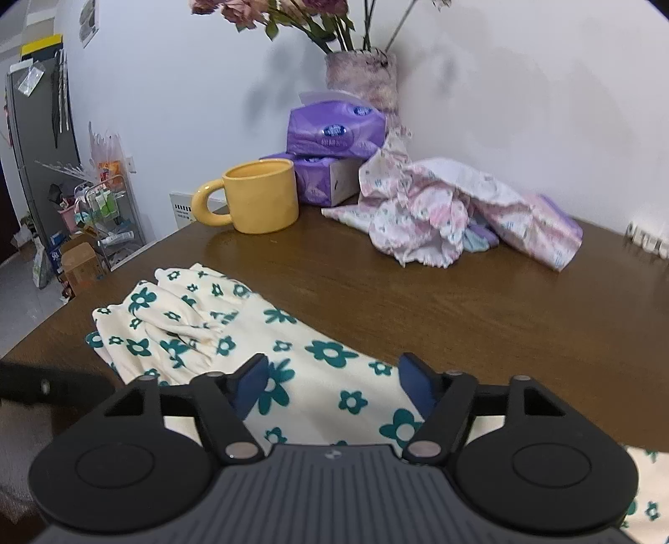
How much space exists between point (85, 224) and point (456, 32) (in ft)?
6.123

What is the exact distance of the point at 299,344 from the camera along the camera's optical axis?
20.2cm

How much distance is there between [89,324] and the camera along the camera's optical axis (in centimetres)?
25.5

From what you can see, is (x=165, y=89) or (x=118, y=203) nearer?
(x=165, y=89)

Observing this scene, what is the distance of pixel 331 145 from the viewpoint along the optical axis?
39.6 centimetres

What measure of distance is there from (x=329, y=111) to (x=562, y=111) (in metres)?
0.399

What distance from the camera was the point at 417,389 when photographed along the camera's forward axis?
10.7 cm

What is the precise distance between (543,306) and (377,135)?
0.295 meters

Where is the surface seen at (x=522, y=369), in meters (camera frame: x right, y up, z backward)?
(0.140, -0.064, -0.196)

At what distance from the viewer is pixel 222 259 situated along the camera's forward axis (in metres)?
0.343

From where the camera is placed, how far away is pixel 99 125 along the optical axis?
4.156 feet

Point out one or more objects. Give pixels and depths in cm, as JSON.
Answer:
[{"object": "yellow mug", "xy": [259, 197], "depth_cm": 36.3}, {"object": "crumpled pink floral garment", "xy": [439, 209], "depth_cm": 30.4}]

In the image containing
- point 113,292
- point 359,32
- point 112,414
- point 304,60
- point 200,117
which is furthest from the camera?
point 200,117

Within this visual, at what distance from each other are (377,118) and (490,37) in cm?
29.2

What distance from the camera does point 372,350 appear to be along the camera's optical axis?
0.225 m

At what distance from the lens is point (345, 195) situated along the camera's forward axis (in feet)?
1.506

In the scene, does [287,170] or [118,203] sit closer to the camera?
[287,170]

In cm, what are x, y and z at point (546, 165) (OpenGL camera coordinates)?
(37.7, 20.9, -43.3)
